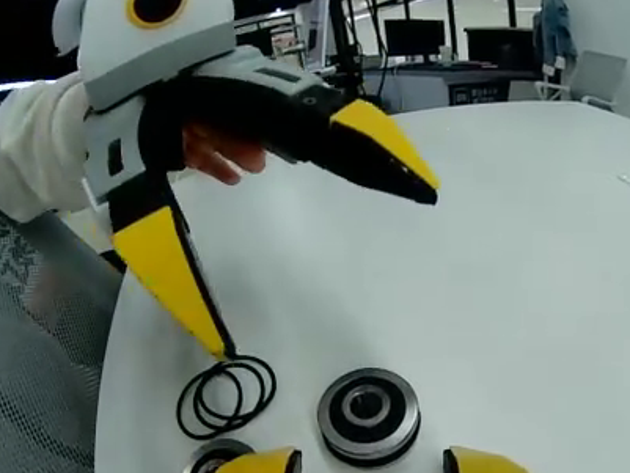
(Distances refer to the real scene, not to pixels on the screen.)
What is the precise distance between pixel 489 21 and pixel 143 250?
4161 millimetres

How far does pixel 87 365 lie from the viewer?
0.752ft

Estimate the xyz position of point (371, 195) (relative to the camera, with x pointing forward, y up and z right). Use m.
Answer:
(0.324, 0.041, 0.055)

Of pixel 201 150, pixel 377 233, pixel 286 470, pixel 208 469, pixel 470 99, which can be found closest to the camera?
pixel 286 470

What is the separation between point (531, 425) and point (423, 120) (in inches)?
22.73

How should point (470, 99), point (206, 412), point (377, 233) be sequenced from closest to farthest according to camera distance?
point (206, 412)
point (377, 233)
point (470, 99)

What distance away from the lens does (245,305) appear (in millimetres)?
220

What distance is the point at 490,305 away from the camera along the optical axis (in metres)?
0.168

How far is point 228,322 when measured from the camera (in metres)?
0.209

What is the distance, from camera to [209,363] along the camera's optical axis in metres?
0.182

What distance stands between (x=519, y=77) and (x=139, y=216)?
2.466m

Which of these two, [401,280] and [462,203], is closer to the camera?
[401,280]

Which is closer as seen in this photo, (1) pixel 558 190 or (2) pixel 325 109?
(2) pixel 325 109

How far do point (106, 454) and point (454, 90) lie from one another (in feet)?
7.300

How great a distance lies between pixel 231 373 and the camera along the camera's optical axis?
0.168 m

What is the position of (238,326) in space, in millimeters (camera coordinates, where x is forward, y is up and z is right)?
(204, -56, -50)

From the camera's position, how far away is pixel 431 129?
0.509 metres

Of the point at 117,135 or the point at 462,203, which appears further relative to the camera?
the point at 462,203

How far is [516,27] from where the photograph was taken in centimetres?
224.6

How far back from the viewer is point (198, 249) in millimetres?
312

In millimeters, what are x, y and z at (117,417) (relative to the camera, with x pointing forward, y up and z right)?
(158, -103, -130)

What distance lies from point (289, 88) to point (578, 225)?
0.810 feet

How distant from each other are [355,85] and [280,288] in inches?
28.69
